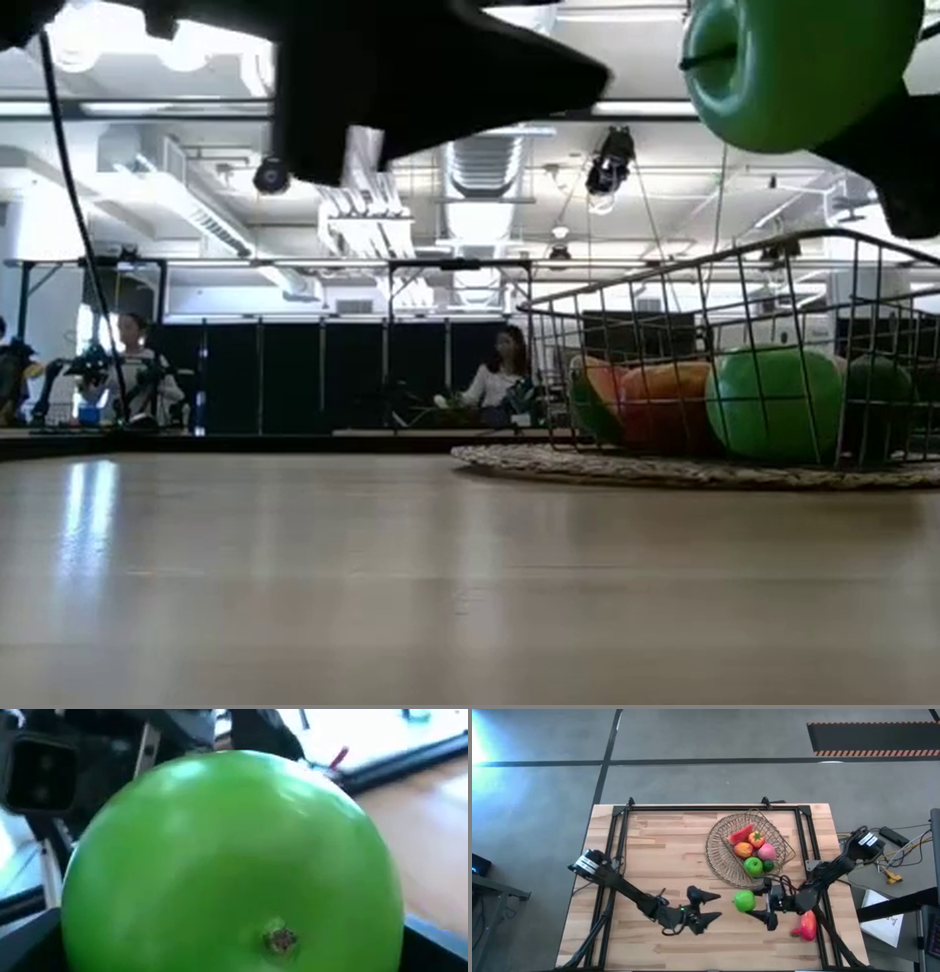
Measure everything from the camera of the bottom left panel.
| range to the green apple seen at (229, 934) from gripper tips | 3.5 centimetres |
